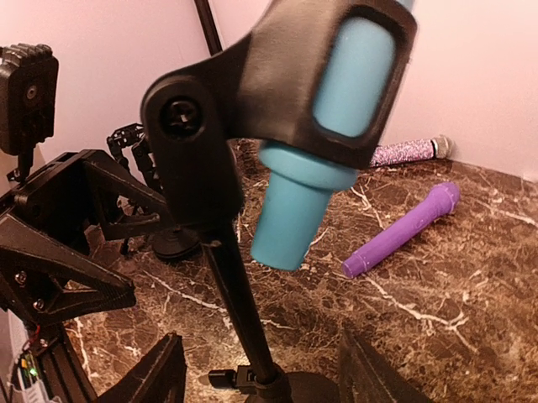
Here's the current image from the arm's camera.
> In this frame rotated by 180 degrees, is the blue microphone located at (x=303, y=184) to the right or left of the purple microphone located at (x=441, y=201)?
right
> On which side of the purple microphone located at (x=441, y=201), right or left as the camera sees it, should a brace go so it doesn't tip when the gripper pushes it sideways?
right
